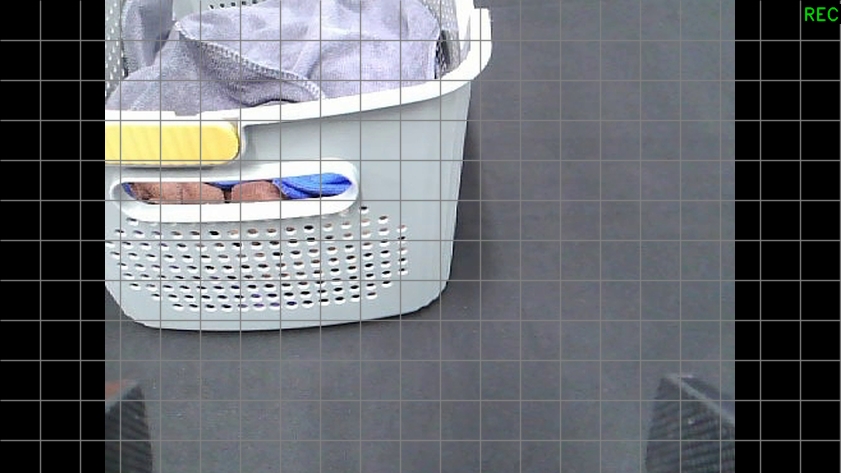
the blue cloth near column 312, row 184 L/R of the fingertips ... left
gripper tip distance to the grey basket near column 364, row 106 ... 18.7 centimetres
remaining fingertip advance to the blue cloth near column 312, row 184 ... 30.7 centimetres
